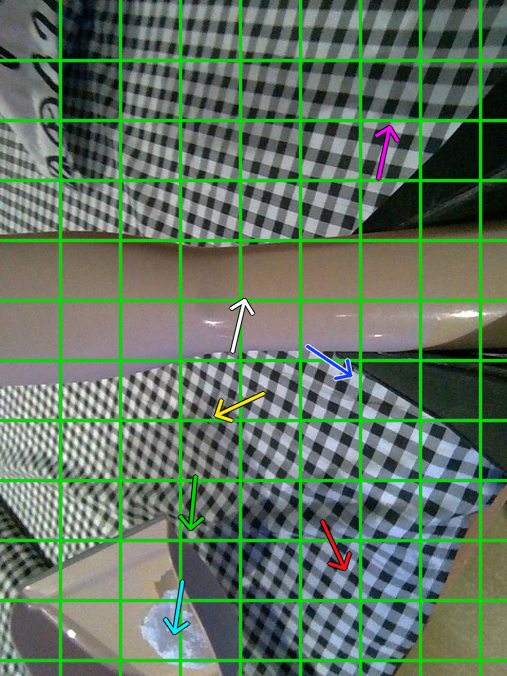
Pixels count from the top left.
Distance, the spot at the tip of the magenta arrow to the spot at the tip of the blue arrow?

About 7.3 in.

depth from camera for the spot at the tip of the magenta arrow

Somewhere near 11.6 in.

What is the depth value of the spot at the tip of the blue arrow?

Depth: 13.3 in.

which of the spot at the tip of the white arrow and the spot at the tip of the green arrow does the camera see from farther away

The spot at the tip of the green arrow is the farther one.

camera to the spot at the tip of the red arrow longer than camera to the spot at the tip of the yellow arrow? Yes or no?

No

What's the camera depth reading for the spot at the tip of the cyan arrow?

Maybe 14.5 in.

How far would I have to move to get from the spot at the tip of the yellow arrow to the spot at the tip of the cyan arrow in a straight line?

I'd say 7.6 in.

